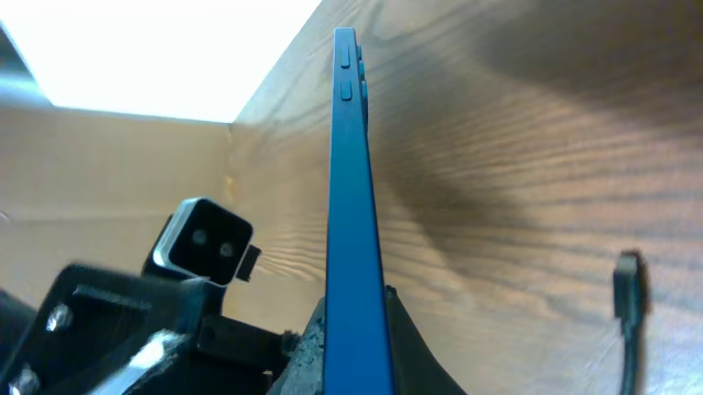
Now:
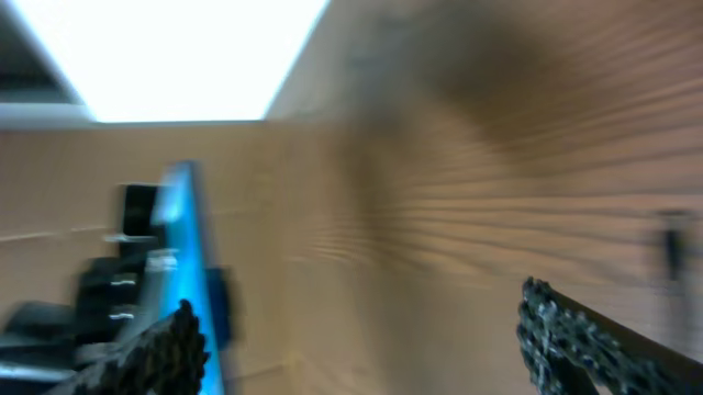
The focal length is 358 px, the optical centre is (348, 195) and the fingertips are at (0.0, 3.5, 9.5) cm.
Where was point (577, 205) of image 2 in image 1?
[538, 239]
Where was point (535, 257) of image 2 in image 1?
[494, 287]
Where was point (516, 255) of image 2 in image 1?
[476, 283]
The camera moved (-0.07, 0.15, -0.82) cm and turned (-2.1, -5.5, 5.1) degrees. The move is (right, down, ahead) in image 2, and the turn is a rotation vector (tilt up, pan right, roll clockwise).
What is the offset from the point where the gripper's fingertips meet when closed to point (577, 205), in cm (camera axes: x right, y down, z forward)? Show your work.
In image 1: (538, 239)
Lens distortion: small, but the point shifts too little to triangulate reliably
Estimated depth ≈ 19.6 cm
Right of the camera ≈ 12.7 cm
Down from the camera ≈ 0.5 cm
Offset = (right, down, depth) − fingertips = (12.7, 0.5, 19.6) − (0.0, 3.5, 9.5) = (12.7, -3.0, 10.1) cm
If I closed now, would that point be between the fingertips? no
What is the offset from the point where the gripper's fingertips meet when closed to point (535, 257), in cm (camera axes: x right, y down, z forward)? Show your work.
In image 1: (494, 287)
Lens distortion: small
With the camera's turn undone = (494, 287) rotated by (2.1, 5.5, -5.1) degrees = (542, 262)
Parallax in x = 542 − 535 = 7 px, too small to triangulate
Estimated depth ≈ 22.3 cm
Right of the camera ≈ 11.8 cm
Down from the camera ≈ 3.9 cm
Offset = (right, down, depth) − fingertips = (11.8, 3.9, 22.3) − (0.0, 3.5, 9.5) = (11.8, 0.4, 12.8) cm
If I closed now, would that point be between the fingertips? no
